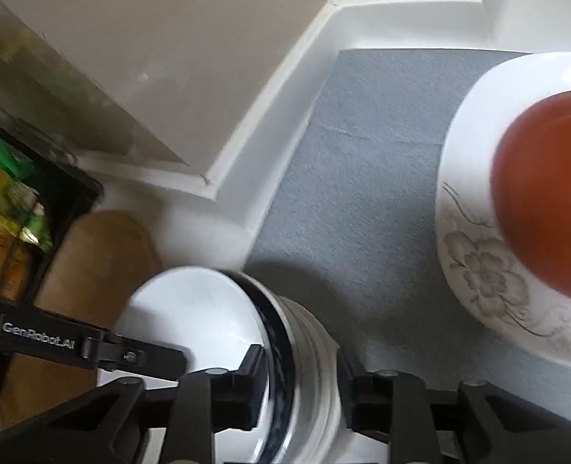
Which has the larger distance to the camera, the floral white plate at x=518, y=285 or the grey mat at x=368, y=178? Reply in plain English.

The grey mat is further away.

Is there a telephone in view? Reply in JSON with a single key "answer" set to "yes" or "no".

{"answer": "no"}

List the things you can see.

In view are a black gripper, white stacked dishes, a floral white plate, a reddish-brown round item, a grey surface and something wooden.

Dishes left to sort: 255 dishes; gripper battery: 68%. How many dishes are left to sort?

There are 255 dishes left to sort.

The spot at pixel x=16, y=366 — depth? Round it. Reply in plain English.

Roughly 44 cm from the viewpoint.

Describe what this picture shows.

A black gripper is at a stack of white dishes beside a grey surface, with a reddish-brown round item on a flower-patterned white plate at the right.

